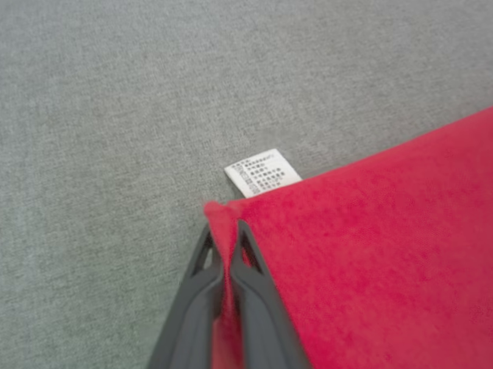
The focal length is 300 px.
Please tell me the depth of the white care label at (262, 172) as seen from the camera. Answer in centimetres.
13.0 cm.
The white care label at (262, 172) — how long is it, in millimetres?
27 mm.
